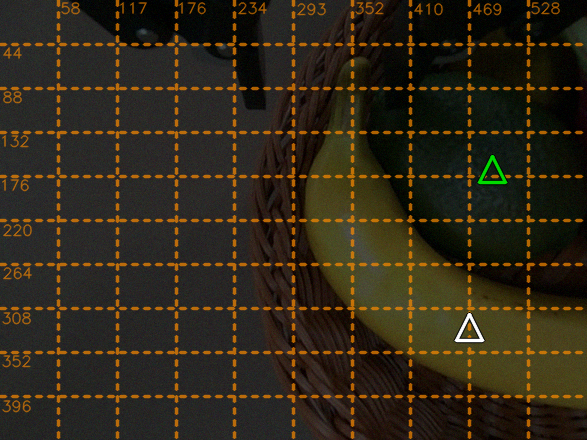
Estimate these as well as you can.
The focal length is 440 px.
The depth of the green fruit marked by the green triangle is 134 millimetres.
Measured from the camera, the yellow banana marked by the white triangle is 136 millimetres away.
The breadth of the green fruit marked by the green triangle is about 55 millimetres.
